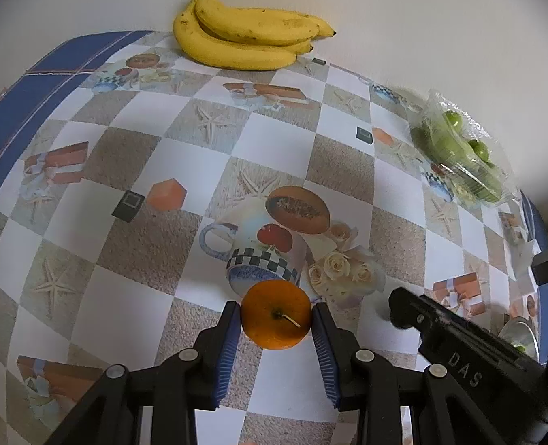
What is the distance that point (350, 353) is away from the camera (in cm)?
7.7

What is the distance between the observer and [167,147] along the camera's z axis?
194mm

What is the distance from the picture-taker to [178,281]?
0.153 meters

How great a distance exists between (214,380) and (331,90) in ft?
1.069

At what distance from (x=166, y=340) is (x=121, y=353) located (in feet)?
0.113

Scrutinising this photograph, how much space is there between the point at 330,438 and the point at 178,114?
0.303m

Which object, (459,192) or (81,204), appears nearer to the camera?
(81,204)

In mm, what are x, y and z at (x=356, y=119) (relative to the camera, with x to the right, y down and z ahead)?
(96, -122, 264)

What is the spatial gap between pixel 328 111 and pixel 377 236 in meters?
0.152

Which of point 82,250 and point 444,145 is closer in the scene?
point 82,250

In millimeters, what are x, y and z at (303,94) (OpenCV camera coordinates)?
(34, -151, 265)

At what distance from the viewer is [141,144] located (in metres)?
0.191

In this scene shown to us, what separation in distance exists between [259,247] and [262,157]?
0.080 meters

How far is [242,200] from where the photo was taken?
0.615ft

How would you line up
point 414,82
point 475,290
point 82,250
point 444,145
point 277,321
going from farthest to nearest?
point 414,82 > point 444,145 > point 475,290 > point 82,250 > point 277,321

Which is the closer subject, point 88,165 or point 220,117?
point 88,165

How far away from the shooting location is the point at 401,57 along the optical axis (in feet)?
0.934

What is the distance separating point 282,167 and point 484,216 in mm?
299

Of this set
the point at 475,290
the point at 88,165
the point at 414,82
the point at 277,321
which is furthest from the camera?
the point at 414,82

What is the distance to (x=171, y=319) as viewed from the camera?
5.56 inches

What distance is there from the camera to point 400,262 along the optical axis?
0.195 m

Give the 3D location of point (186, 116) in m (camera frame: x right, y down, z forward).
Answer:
(-0.083, -0.103, 0.213)

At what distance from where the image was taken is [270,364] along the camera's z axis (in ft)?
0.465
